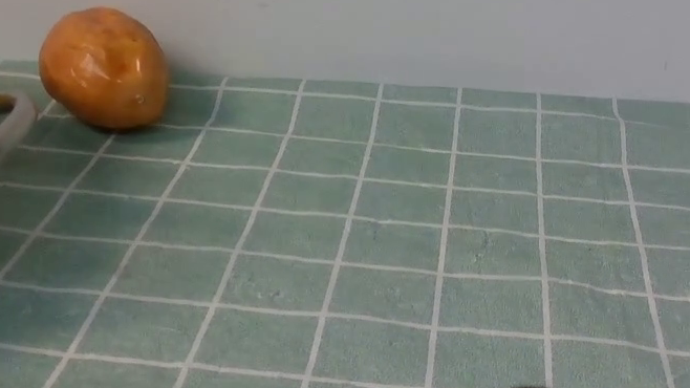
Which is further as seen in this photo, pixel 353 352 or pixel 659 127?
pixel 659 127

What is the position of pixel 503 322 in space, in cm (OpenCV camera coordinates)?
(6.6, 5.4, 39.4)

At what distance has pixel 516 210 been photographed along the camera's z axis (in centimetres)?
46.6

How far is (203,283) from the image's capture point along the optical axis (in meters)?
0.410

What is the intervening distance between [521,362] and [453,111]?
8.35 inches

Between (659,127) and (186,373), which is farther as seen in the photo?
(659,127)

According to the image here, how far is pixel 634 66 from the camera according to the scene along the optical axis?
55.3 cm

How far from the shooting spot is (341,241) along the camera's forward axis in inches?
17.28

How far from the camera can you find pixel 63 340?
377 mm

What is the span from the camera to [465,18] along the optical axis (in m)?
0.548

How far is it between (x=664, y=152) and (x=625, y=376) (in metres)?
0.189

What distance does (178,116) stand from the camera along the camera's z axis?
0.541m

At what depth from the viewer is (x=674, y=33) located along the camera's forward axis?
0.538m

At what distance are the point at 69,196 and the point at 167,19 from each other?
152 millimetres

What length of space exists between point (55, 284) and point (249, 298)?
8.2cm

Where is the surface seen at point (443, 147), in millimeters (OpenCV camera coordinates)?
(53, -25, 516)

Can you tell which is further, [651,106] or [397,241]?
[651,106]

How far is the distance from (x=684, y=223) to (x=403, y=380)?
182mm

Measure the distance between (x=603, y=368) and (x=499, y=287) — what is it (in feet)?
0.199

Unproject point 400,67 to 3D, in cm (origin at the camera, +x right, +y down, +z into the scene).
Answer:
(3.3, -7.6, 57.2)

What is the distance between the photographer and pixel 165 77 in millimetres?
520
